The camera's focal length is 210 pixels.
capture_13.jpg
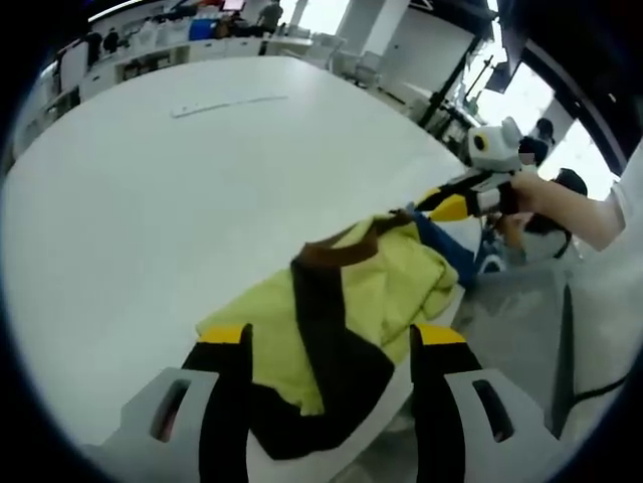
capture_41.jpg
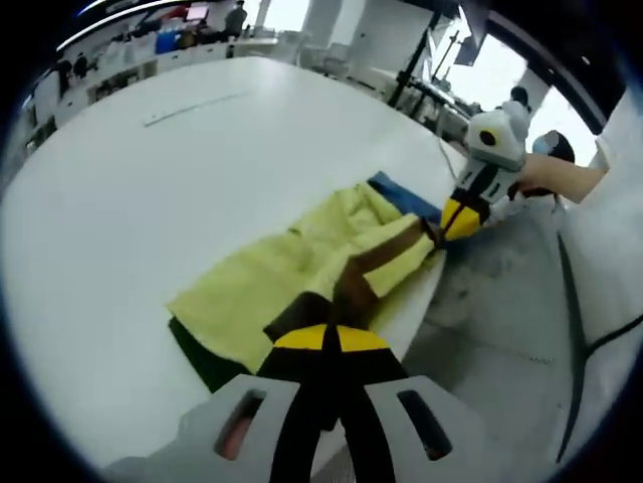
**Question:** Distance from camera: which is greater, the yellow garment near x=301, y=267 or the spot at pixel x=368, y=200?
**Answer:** The spot at pixel x=368, y=200.

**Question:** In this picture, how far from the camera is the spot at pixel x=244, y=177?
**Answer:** 25.0 cm.

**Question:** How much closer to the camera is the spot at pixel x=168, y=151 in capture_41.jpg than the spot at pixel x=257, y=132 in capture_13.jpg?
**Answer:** 8.3 cm.

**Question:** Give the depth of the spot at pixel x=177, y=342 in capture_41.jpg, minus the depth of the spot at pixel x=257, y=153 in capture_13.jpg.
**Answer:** -17.0 cm.

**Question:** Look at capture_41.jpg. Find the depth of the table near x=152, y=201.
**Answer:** 18.8 cm.

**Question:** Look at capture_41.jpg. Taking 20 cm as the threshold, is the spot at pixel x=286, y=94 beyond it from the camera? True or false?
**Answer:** True.

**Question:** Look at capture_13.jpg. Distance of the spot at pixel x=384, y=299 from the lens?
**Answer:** 19.0 cm.

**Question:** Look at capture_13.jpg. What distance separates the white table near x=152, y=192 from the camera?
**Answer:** 19.5 cm.

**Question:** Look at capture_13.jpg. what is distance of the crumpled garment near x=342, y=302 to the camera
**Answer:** 18.7 cm.

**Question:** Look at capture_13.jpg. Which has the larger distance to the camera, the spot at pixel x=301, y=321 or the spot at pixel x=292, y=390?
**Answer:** The spot at pixel x=301, y=321.

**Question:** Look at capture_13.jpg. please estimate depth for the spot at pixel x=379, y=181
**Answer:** 34.7 cm.

